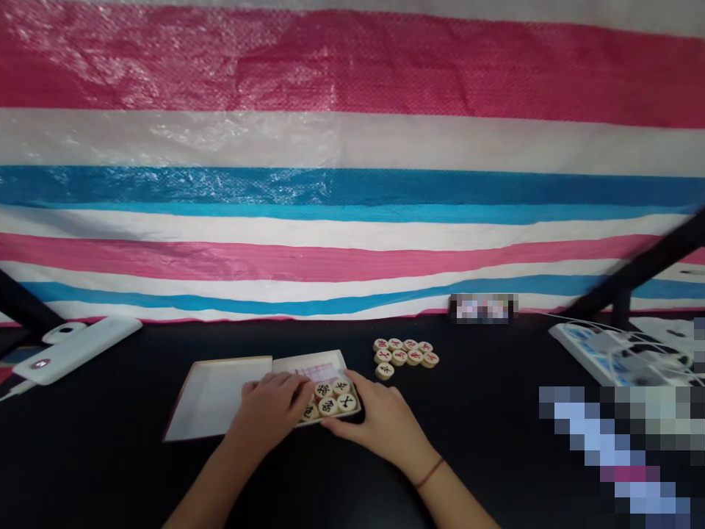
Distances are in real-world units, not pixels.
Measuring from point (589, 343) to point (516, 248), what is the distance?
342 mm

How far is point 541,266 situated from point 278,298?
0.506 metres

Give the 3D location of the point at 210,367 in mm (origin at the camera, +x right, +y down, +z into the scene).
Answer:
(-232, 221, 360)

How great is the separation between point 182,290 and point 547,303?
78.8 centimetres

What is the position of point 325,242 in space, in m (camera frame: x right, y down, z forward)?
(-0.038, -0.039, 0.318)

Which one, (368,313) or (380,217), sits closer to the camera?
(380,217)

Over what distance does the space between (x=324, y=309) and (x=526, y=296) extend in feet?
1.598

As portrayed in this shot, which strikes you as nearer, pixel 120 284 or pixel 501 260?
pixel 120 284

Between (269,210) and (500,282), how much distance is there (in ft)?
1.645

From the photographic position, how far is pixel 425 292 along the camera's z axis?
47.8cm

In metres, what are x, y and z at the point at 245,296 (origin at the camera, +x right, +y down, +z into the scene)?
(-0.169, 0.067, 0.353)

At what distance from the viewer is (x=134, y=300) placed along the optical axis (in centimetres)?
36.7

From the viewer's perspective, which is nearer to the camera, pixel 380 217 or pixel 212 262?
pixel 380 217

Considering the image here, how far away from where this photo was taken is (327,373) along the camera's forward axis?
391mm

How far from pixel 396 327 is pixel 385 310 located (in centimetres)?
9.5

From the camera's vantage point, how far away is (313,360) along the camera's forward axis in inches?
15.89

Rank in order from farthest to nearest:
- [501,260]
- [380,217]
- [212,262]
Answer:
1. [501,260]
2. [212,262]
3. [380,217]

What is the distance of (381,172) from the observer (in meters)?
0.240

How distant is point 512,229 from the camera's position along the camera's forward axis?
0.339 metres

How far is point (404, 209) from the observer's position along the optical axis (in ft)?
0.916

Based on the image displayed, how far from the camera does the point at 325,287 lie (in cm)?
36.2

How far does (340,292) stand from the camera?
0.377 meters

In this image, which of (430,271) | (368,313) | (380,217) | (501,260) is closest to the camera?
(380,217)
